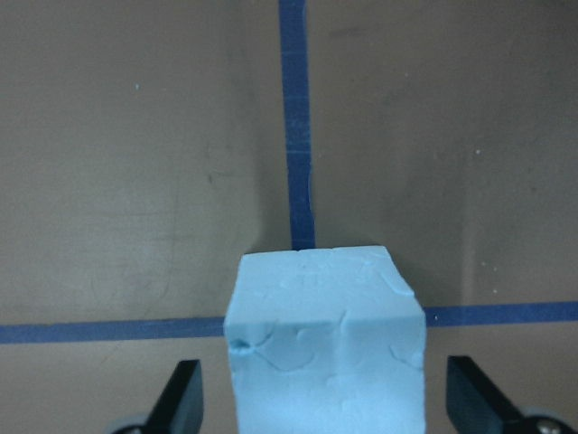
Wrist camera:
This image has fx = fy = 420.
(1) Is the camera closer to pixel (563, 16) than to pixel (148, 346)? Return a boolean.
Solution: True
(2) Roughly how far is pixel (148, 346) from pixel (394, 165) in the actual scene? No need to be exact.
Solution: 137 millimeters.
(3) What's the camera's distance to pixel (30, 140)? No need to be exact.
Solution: 169 millimeters.
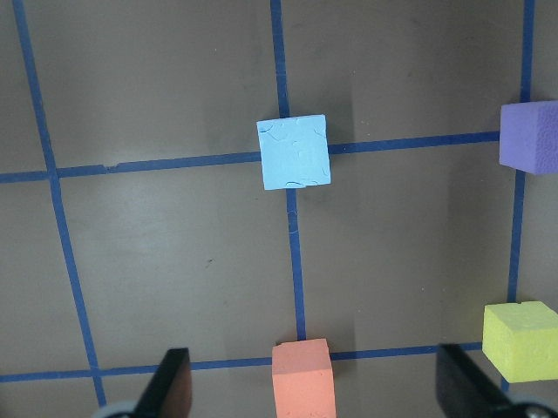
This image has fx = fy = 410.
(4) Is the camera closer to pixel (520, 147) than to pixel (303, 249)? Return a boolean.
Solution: True
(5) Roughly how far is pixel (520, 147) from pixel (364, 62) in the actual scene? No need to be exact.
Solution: 165 millimeters.
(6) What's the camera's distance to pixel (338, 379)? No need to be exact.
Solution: 477 millimeters.
